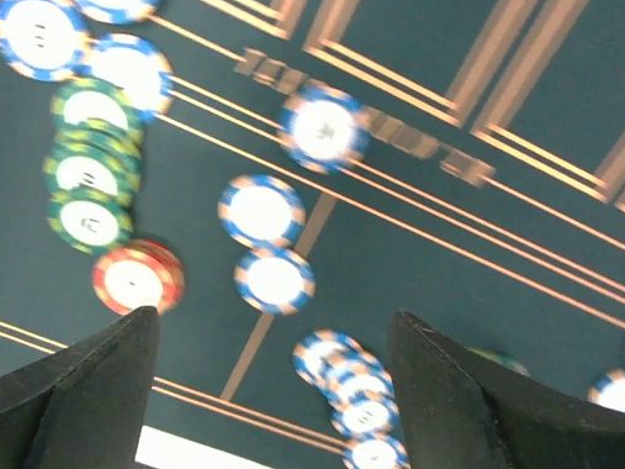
### Which way should the gripper move sideways to get away from the green chip near (84, 215), left or right? Return JSON.
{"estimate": "right"}

### are your jaws left of the red-edged chip near (133, 277)? Return JSON.
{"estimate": false}

